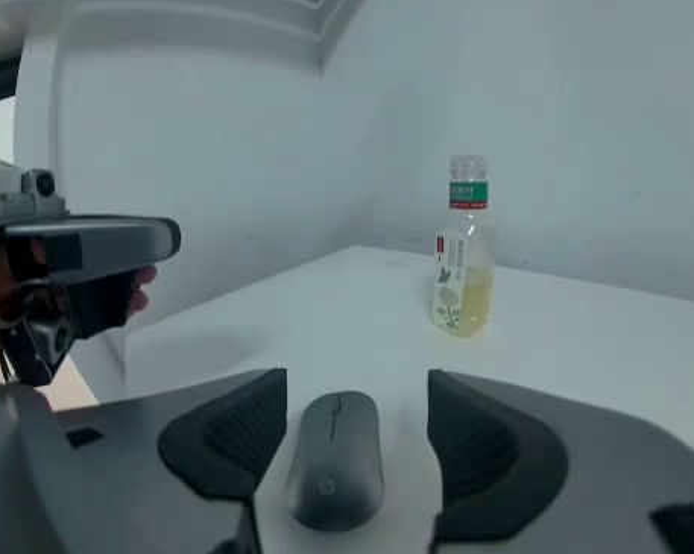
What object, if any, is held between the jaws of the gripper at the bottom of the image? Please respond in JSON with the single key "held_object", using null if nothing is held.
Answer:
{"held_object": null}
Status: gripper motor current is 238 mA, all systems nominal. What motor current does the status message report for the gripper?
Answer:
The reported gripper motor current is 238 mA.
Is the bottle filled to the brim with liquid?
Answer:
No, the bottle is only partly filled with liquid.
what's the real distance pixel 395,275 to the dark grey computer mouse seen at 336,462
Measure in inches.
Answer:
14.9
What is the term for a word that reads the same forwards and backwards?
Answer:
Such a word is called a palindrome.
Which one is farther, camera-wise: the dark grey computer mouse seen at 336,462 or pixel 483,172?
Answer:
pixel 483,172
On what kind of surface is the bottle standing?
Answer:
The bottle is standing on a flat white surface.
